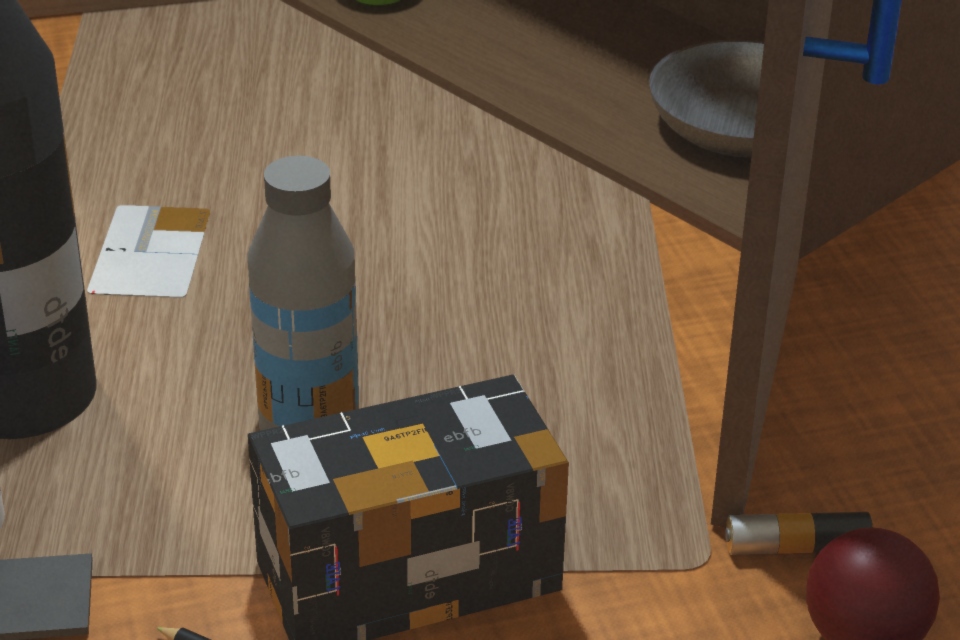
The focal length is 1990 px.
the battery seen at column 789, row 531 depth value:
90.8 centimetres
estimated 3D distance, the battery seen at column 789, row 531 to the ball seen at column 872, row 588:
8.1 centimetres
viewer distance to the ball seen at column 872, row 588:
83.2 centimetres
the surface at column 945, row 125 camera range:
116.3 centimetres
